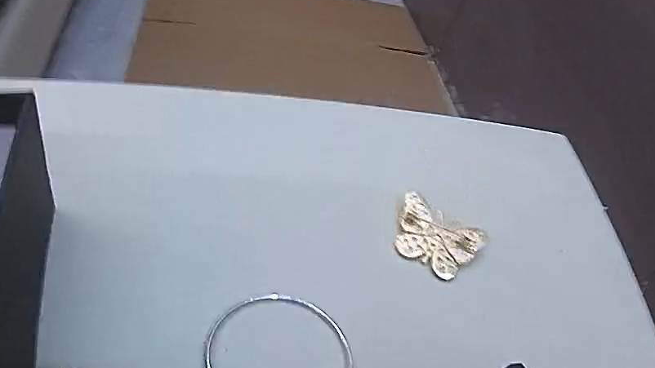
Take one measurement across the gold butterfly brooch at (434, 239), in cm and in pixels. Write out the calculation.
True size ~ 3.8 cm
Edge pixels: (396, 218), (472, 261)
Apparent size = sqrt((472 - 396)**2 + (261 - 218)**2) = 87 px
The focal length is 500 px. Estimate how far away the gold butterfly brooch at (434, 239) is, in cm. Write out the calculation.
Depth = focal length * true size / apparent size = 500 * 3.8 / 87 = 21.8 cm
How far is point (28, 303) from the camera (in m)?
0.140
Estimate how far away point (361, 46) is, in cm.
110.6
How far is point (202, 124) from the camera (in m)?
0.224
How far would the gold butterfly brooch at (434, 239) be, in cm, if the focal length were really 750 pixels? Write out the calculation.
Depth = focal length * true size / apparent size = 750 * 3.8 / 87 = 32.8 cm
